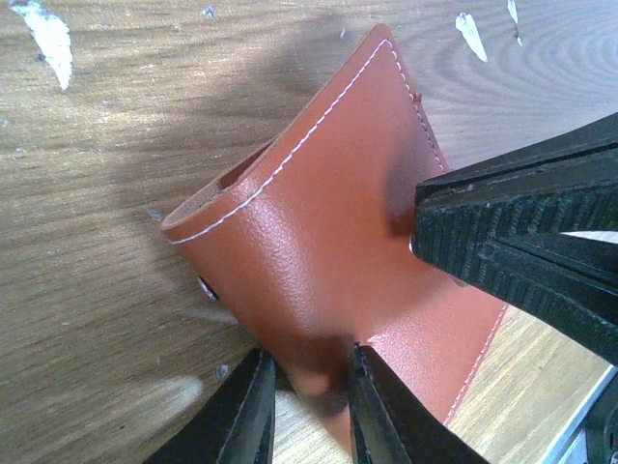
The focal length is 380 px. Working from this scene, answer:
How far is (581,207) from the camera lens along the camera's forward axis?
0.067 metres

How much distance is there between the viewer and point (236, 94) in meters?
0.089

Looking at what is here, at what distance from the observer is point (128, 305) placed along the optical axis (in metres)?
0.079

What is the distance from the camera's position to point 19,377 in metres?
0.069

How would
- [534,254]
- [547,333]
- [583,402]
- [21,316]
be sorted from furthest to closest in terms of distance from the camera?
[583,402] > [547,333] > [534,254] > [21,316]

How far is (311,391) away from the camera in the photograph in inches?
3.44

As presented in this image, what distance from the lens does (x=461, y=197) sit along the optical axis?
0.081 meters

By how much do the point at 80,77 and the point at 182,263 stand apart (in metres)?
0.041

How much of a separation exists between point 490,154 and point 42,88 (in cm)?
14.8

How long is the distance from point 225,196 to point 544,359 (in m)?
0.198

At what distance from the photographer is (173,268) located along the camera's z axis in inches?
3.28

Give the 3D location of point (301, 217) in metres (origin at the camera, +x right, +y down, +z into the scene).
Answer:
(-0.001, -0.004, 0.078)

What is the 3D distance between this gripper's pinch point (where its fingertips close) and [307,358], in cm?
1.3

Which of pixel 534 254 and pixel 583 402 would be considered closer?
pixel 534 254

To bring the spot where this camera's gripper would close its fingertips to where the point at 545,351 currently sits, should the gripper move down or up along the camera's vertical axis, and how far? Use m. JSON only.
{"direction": "down", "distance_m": 0.025}

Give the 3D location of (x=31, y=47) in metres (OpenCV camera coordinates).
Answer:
(-0.049, -0.033, 0.067)

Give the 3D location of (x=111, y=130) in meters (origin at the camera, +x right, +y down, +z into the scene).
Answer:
(-0.039, -0.021, 0.075)

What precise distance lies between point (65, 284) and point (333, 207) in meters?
0.056

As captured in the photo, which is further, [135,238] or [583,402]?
[583,402]

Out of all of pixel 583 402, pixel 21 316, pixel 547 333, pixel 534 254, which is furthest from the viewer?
pixel 583 402

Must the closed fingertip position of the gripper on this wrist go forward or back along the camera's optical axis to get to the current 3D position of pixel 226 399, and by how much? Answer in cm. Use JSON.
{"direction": "back", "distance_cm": 2.8}

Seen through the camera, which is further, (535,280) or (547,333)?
(547,333)

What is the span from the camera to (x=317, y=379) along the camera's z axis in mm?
87

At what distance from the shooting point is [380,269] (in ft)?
0.309

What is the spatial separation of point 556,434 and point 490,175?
7.96 inches

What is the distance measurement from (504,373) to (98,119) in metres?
0.183

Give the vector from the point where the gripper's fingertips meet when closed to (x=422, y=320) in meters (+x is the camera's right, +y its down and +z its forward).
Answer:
(0.032, -0.010, 0.012)
